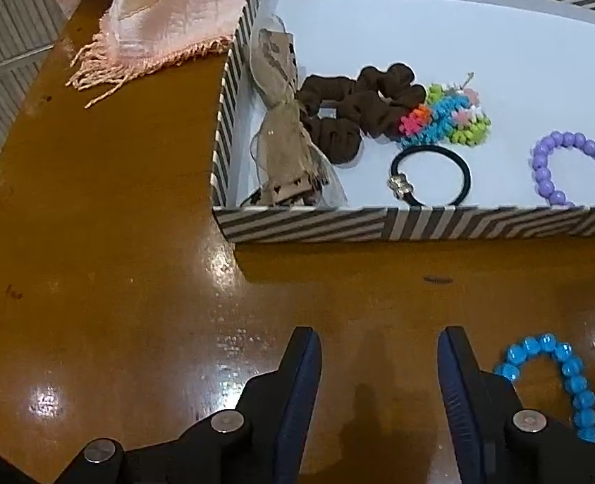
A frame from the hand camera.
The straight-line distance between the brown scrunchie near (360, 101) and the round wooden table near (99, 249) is 16.9cm.
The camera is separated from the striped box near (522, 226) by 19.1cm.
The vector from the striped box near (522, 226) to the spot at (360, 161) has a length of 9.5cm.
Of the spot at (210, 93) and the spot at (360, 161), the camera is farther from the spot at (210, 93).
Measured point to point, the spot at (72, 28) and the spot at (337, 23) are 26.0cm apart.
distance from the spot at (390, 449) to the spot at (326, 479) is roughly 3.2cm
